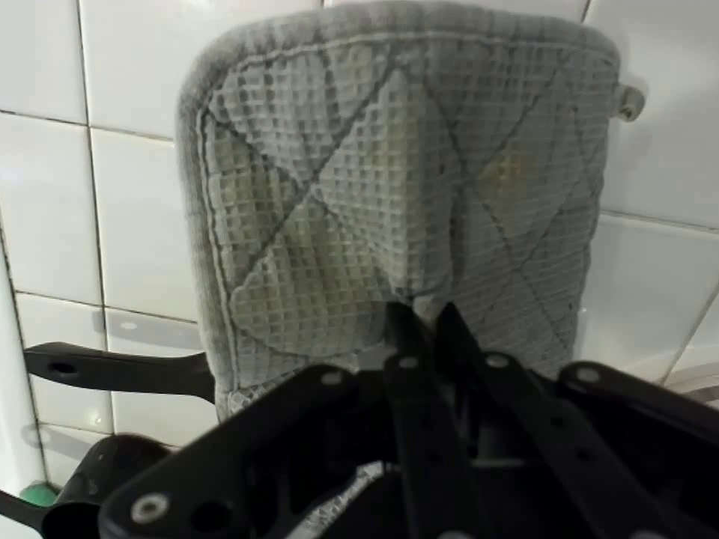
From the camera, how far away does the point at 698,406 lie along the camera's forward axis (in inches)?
4.48

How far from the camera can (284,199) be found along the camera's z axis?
0.16 m

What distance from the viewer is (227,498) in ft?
0.28

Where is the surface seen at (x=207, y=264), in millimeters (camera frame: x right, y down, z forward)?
(-45, -1, 159)

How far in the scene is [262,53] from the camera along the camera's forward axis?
139mm

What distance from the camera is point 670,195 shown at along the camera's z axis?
274mm

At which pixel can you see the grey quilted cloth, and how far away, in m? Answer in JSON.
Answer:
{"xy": [329, 187], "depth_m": 0.157}

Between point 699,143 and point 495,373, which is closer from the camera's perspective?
point 495,373

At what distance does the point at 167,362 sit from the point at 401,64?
207 millimetres

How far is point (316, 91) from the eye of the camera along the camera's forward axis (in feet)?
0.47

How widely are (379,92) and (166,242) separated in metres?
0.20

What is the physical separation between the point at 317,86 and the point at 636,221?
0.20 meters

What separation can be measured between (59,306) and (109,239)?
6.3 cm

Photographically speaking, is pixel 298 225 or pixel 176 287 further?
pixel 176 287

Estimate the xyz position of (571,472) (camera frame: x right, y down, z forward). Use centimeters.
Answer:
(3.3, 3.1, 8.7)

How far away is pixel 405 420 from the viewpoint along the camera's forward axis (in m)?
0.10

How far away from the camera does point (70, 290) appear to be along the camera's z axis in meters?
0.32

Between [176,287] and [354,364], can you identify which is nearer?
[354,364]
